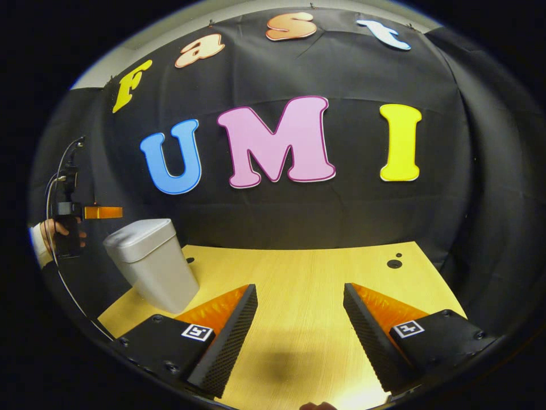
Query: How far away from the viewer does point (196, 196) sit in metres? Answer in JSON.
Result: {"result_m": 0.700}
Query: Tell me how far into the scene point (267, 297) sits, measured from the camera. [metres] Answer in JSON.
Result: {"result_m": 0.492}
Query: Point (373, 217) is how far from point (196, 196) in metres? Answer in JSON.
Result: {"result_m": 0.698}
